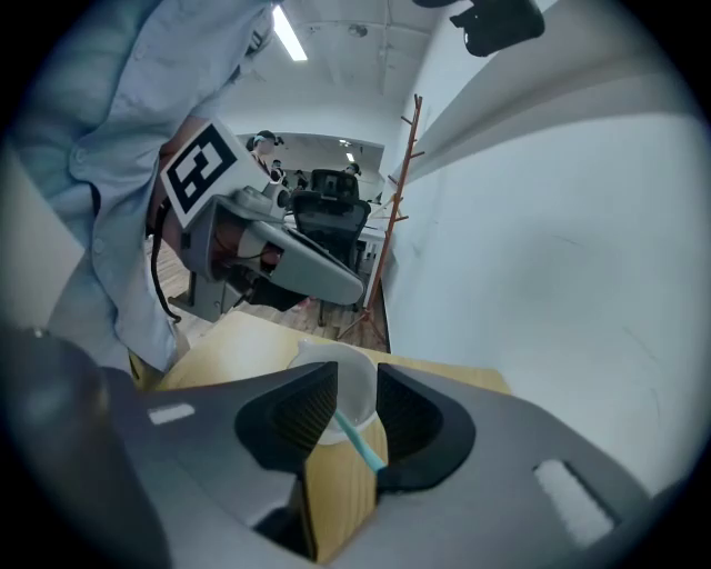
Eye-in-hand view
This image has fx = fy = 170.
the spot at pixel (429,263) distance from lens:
33.5 in
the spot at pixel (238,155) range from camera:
3.3 in
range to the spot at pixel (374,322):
62.9 in
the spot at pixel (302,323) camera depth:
55.5 in
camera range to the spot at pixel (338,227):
43.2 in
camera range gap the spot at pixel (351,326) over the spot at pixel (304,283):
49.9 in
